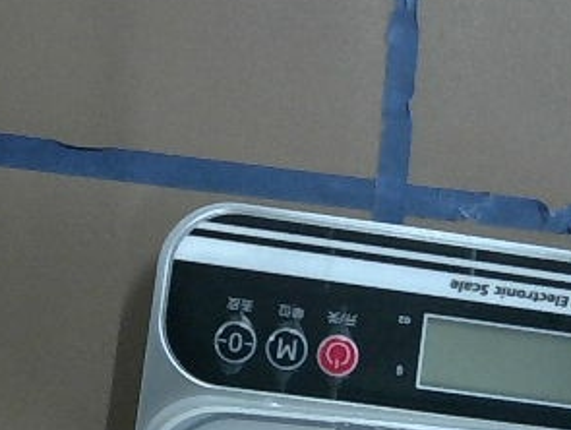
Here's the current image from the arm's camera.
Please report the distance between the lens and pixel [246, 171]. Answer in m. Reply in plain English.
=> The distance from the camera to pixel [246, 171] comes out to 0.28 m.
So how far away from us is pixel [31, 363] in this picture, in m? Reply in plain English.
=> The scene depth at pixel [31, 363] is 0.26 m.
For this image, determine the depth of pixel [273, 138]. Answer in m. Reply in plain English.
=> The depth of pixel [273, 138] is 0.28 m.
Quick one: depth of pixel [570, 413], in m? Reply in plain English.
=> The distance from the camera to pixel [570, 413] is 0.26 m.
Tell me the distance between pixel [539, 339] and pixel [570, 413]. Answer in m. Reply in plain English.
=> Measured in 3D, the distance from pixel [539, 339] to pixel [570, 413] is 0.02 m.
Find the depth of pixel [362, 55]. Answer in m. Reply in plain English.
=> In this image, the depth of pixel [362, 55] is roughly 0.29 m.
